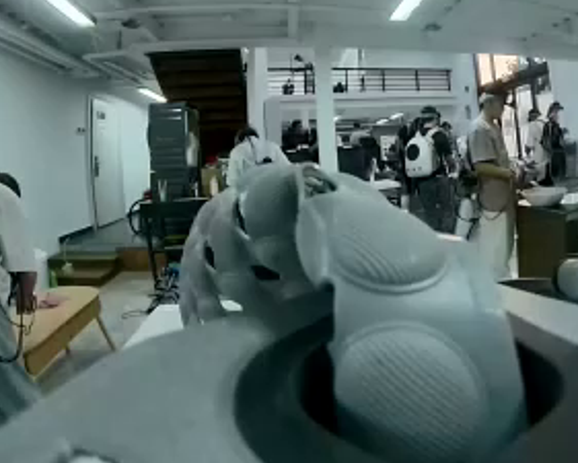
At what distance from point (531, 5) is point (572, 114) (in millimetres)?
2434

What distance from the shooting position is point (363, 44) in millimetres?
3481

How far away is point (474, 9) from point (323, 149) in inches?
98.74

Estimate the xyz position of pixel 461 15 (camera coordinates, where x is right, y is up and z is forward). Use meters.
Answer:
(1.876, 2.488, 2.599)

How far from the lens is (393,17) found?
2463 millimetres

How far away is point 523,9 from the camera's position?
7.634 feet

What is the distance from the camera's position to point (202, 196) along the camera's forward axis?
12.925 ft

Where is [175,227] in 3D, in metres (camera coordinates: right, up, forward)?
(-1.360, 0.010, 4.047)

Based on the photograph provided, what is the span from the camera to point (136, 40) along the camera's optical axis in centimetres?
354.0

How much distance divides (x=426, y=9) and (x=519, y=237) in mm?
2884

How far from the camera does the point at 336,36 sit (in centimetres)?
346.4

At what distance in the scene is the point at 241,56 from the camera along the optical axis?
417.0cm

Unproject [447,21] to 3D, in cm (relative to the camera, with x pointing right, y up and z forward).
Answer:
(181.5, 256.5, 286.1)

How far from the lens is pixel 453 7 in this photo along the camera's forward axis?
2.58m

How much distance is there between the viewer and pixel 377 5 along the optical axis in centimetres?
277.7
